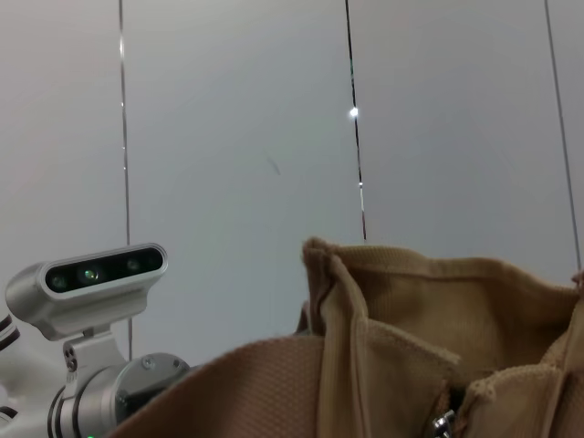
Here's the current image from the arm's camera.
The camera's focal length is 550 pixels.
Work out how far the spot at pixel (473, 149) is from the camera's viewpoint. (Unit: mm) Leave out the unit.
736
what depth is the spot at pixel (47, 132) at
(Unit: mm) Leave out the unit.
768
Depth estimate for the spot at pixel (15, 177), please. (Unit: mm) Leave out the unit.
746
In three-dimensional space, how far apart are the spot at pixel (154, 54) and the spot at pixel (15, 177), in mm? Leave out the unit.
269
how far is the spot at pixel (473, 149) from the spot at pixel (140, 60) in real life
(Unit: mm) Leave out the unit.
498
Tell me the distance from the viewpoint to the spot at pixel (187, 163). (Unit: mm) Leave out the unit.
843
